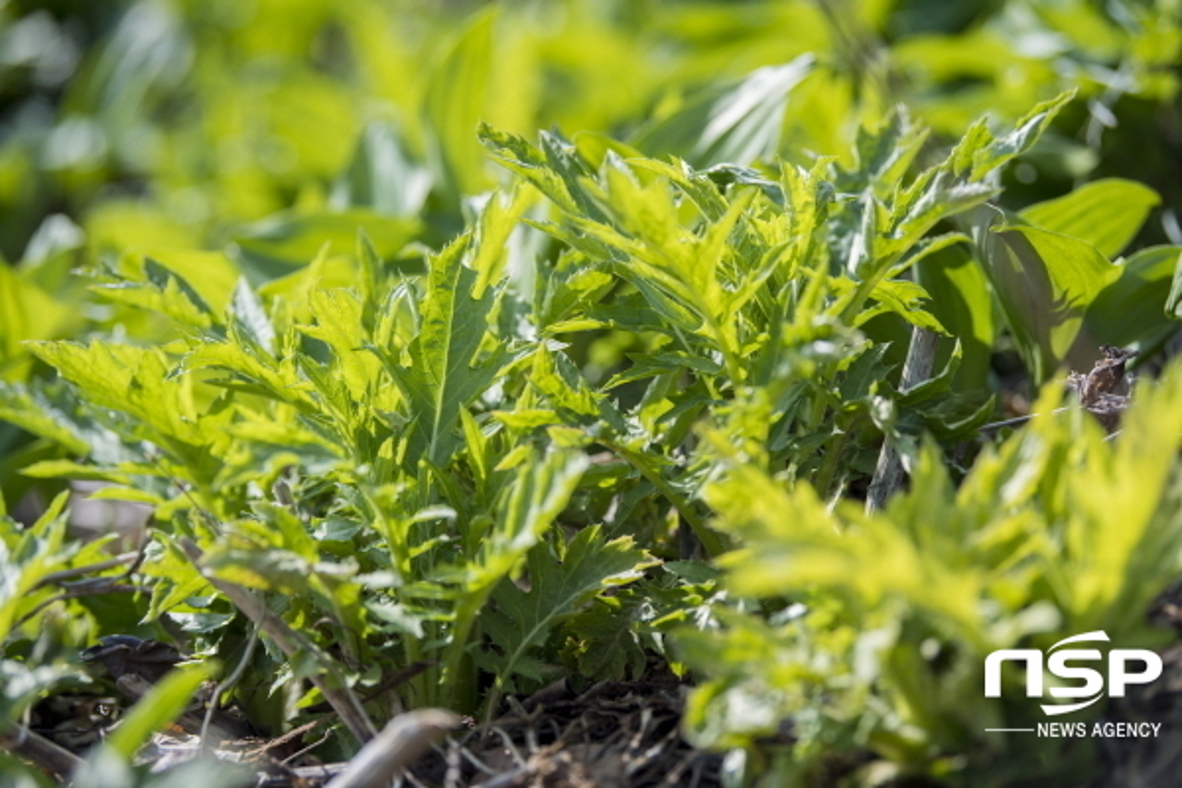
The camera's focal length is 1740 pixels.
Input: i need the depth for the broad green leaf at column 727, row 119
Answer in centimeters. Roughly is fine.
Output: Depth: 108 cm.
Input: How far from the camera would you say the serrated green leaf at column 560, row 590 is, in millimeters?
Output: Approximately 779 mm.
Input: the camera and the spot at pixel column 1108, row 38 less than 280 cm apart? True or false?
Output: true
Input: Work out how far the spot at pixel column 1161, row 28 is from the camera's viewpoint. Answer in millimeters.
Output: Looks like 1096 mm.
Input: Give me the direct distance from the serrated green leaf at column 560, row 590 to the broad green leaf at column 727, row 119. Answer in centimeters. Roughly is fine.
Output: Around 41 cm.
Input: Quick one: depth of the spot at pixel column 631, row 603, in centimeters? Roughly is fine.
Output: The camera is 79 cm from the spot at pixel column 631, row 603.
